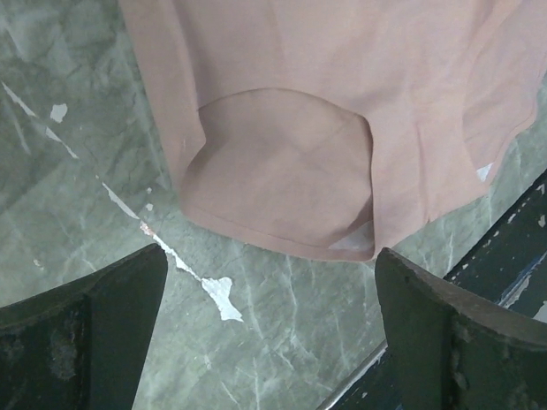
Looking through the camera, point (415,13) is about 23.7cm away.
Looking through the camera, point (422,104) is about 25.4cm away.
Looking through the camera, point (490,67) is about 27.0cm away.
